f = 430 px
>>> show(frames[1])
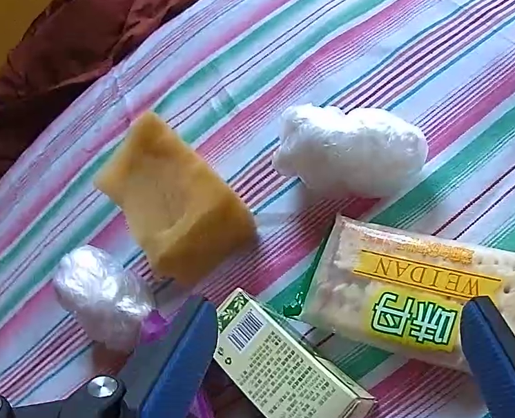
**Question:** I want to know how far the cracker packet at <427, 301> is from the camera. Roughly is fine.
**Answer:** 15 cm

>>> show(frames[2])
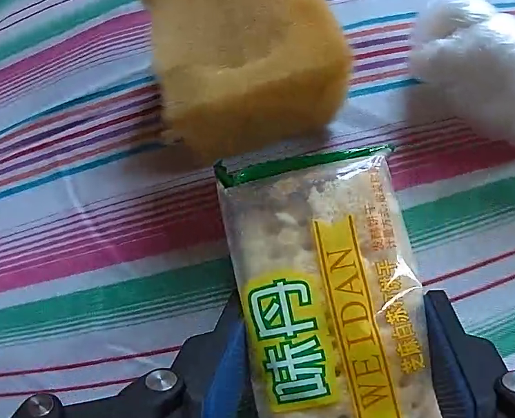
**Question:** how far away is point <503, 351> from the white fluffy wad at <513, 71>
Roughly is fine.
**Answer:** 9 cm

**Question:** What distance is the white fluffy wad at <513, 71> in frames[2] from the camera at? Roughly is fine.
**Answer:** 10 cm

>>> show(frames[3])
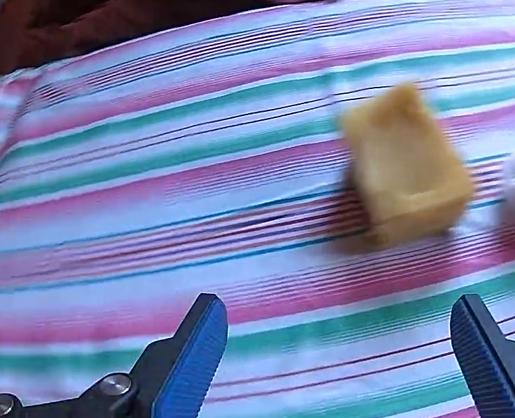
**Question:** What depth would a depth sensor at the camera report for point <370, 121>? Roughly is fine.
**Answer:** 21 cm

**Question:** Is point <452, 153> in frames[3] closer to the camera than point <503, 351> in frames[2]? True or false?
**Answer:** false

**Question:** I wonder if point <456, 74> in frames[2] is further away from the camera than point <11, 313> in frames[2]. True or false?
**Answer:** false

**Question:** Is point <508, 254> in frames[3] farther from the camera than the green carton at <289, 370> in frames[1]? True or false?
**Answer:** true

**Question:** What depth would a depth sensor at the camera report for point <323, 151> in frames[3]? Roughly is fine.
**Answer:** 27 cm

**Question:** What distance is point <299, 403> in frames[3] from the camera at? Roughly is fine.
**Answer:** 19 cm

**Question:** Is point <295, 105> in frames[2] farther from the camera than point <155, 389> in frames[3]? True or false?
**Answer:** true

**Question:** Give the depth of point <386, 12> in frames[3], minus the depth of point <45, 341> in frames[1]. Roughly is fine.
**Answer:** 6 cm

